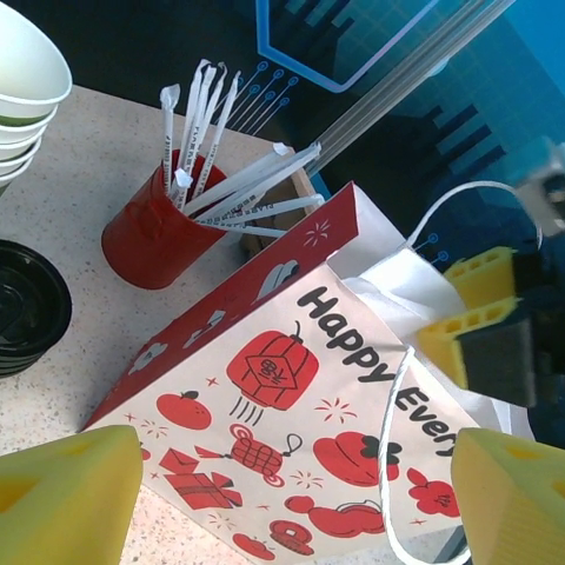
Measured sideways from the fingers, the position of the red cup is 0.134 meters left.
